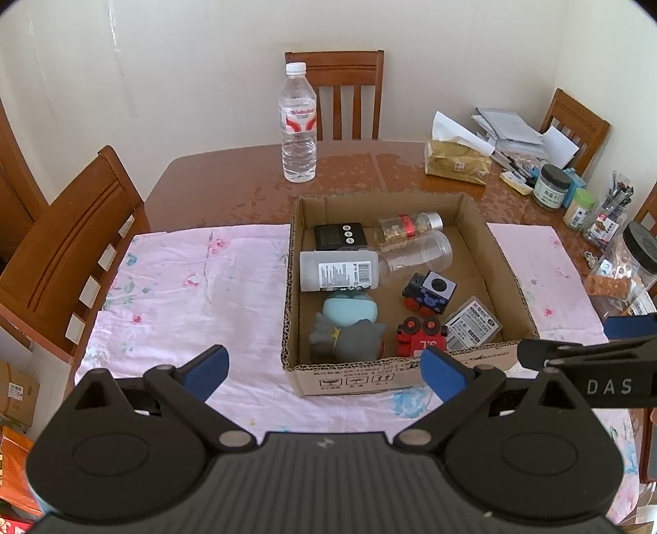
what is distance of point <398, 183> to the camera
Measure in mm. 539 millimetres
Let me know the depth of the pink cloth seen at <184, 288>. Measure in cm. 38.8 centimetres
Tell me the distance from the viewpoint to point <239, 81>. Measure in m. 1.034 metres
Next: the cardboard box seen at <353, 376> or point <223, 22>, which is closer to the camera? The cardboard box seen at <353, 376>
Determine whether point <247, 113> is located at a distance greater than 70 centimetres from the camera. Yes
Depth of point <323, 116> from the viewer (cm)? 113.3 centimetres
